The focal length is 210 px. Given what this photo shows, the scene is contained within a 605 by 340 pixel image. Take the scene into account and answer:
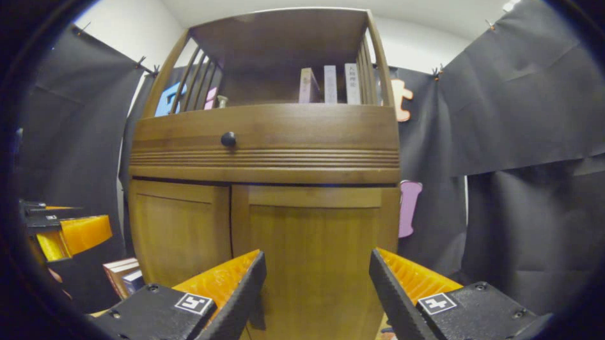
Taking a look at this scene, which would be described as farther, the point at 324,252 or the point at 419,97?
the point at 419,97

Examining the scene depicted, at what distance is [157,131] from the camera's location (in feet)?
1.140

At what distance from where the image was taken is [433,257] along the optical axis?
0.761 meters

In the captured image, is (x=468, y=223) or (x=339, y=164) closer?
(x=339, y=164)

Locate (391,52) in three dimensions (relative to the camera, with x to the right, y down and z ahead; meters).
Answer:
(0.563, -0.875, 1.041)

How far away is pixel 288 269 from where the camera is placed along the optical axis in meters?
0.308

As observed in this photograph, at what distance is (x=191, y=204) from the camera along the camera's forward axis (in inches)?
12.96

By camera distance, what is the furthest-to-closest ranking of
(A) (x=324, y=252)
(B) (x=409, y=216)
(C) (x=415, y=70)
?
(C) (x=415, y=70) > (B) (x=409, y=216) > (A) (x=324, y=252)

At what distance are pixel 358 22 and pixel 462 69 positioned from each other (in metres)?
0.688

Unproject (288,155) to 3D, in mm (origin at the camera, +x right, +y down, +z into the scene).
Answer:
(-23, -25, 319)

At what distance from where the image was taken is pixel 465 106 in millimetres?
710

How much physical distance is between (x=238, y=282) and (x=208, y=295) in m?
0.024

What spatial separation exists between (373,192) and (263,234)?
0.194 m

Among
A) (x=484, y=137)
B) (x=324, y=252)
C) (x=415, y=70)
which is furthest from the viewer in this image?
(x=415, y=70)

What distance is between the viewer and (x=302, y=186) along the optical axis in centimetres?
31.8

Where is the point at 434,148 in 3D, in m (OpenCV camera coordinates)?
(0.653, -0.124, 0.863)

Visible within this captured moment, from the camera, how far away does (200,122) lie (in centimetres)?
34.3

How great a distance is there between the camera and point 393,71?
0.981 meters

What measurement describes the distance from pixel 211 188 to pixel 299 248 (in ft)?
0.612

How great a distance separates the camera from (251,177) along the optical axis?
1.040 ft

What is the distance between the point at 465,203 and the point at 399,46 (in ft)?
3.963

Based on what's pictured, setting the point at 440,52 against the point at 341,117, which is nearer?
the point at 341,117

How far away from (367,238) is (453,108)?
3.278 feet
